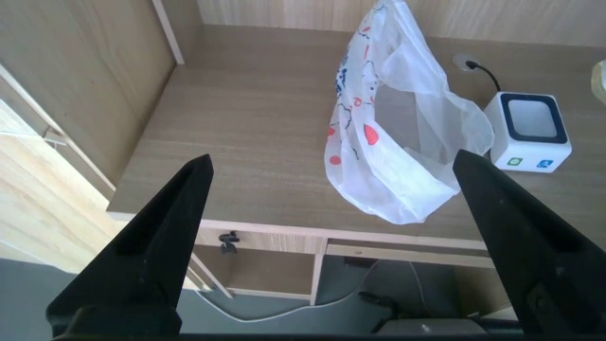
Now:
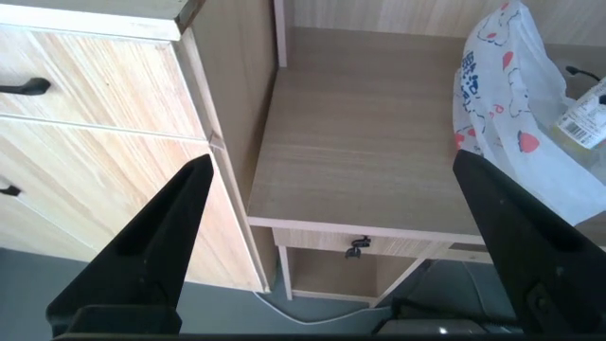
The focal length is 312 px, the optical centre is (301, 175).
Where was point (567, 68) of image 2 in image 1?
[467, 63]
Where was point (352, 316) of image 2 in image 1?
[292, 314]
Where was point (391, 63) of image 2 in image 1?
[291, 59]
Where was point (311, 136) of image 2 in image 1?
[190, 132]
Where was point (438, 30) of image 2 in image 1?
[344, 26]
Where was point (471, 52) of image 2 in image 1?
[349, 46]
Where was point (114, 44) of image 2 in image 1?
out of view
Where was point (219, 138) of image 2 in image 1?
[59, 134]
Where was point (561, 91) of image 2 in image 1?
[443, 85]
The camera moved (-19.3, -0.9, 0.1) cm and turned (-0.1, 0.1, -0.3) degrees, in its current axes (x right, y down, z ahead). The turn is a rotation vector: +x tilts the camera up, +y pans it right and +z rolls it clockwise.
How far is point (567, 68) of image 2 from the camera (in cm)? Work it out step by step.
Same point in image 1: (467, 63)
Lens distortion: small
With the camera's turn undone = (467, 63) rotated by (0.1, -0.1, 0.3) degrees = (467, 63)
Parallax in x = 467 − 567 = -100 px
Pixels from centre = 467 − 301 = 166 px
Depth = (focal length × move right − pixels from centre × move ahead) ÷ parallax = (312 × (-19.3) − 166 × 0.1) ÷ (-100) = (-6021.6 − 16.6) ÷ (-100) = -6038.2 ÷ (-100) = 60.4 cm
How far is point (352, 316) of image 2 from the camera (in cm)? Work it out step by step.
Same point in image 1: (292, 314)
Lens distortion: small
With the camera's turn undone = (292, 314) rotated by (0.1, -0.1, 0.3) degrees = (291, 313)
Parallax in x = 291 − 352 = -61 px
Pixels from centre = 291 − 301 = -10 px
Depth = (focal length × move right − pixels from centre × move ahead) ÷ parallax = (312 × (-19.3) − (-10) × 0.1) ÷ (-61) = (-6021.6 − (-1)) ÷ (-61) = -6020.6 ÷ (-61) = 98.7 cm
